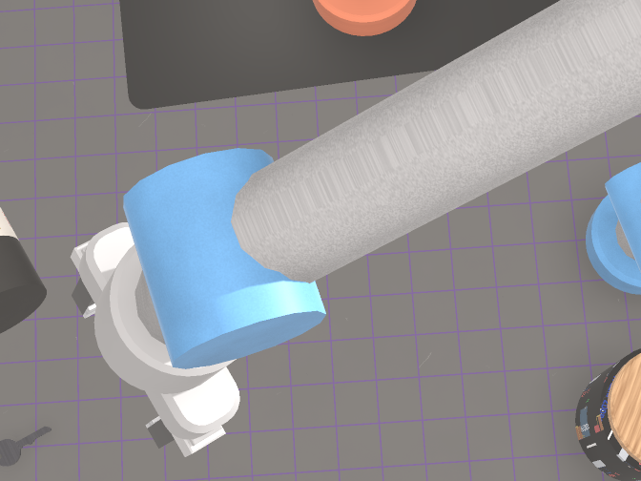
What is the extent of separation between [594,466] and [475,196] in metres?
0.504

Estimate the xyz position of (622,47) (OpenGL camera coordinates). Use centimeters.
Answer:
(9.9, 6.3, -38.6)

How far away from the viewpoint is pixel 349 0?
932mm

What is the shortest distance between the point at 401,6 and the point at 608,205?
0.740 ft

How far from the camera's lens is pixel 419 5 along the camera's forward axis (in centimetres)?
96.5

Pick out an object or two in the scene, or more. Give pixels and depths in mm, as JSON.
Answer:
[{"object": "key", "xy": [14, 448], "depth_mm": 896}]

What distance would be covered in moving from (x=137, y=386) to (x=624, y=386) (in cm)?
34.0

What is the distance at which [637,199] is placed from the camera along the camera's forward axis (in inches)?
31.59

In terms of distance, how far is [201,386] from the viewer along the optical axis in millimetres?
589

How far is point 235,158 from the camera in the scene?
0.453 metres

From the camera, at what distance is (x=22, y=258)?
2.634 feet

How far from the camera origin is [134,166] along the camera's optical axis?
3.104 ft

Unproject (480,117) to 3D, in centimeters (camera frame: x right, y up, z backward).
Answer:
(5.5, 4.2, -40.4)

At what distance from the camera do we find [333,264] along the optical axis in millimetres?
445
